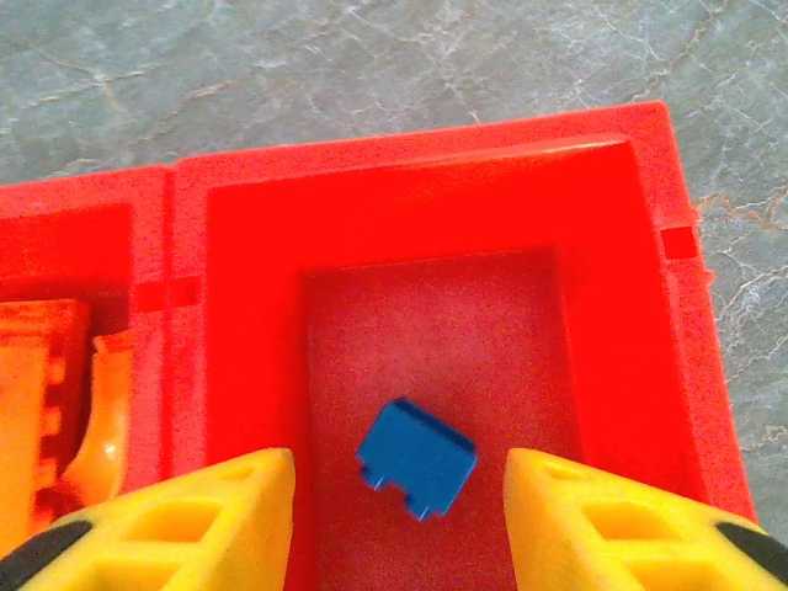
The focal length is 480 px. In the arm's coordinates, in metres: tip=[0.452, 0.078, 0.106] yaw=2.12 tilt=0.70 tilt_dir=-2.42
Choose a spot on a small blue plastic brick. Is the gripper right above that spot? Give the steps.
Small blue plastic brick: pixel (409, 450)
Where the gripper would land: (426, 448)
Offset right in the image ≈ -0.006 m
Offset up in the image ≈ 0.000 m
Image right, in the arm's axes = (cos(yaw), sin(yaw)) = (cos(2.12), sin(2.12)) = (-0.522, 0.853)
Image up, in the arm's axes = (-sin(yaw), cos(yaw)) = (-0.853, -0.522)
Move = offset right × image right + offset up × image up = -0.006 × (-0.522, 0.853) + 0.000 × (-0.853, -0.522) = (0.003, -0.005) m
Target = tip + move = (0.452, 0.078) + (0.003, -0.005) = (0.455, 0.073) m
Distance to move = √(0.003² + (-0.005)²) = 0.006 m
Lined up (within 0.02 m)? 0.006 < 0.02, so yes
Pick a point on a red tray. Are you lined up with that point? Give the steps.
Red tray: pixel (505, 276)
Where the gripper would land: (426, 448)
Offset right in the image ≈ 0.028 m
Offset up in the image ≈ 0.061 m
Image right, in the arm's axes = (cos(yaw), sin(yaw)) = (cos(2.12), sin(2.12)) = (-0.522, 0.853)
Image up, in the arm's axes = (-sin(yaw), cos(yaw)) = (-0.853, -0.522)
Move = offset right × image right + offset up × image up = 0.028 × (-0.522, 0.853) + 0.061 × (-0.853, -0.522) = (-0.067, -0.008) m
Target = tip + move = (0.452, 0.078) + (-0.067, -0.008) = (0.385, 0.070) m
Distance to move = √((-0.067)² + (-0.008)²) = 0.067 m
Lined up (within 0.02 m)? 0.067 ≥ 0.02, so no
